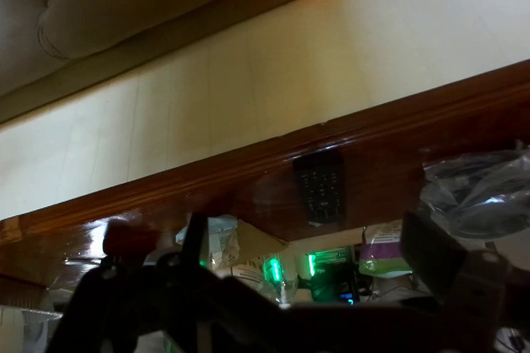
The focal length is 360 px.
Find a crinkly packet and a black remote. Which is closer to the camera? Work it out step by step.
Crinkly packet: pixel (224, 235), depth ≈ 49.8 cm
Black remote: pixel (320, 189), depth ≈ 45.1 cm
Comparison: 45.1 < 49.8
Answer: black remote
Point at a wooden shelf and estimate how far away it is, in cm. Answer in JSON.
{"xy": [242, 196], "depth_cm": 48.7}
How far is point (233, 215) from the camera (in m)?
0.536
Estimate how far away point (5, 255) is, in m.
0.611
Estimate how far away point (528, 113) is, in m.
0.370
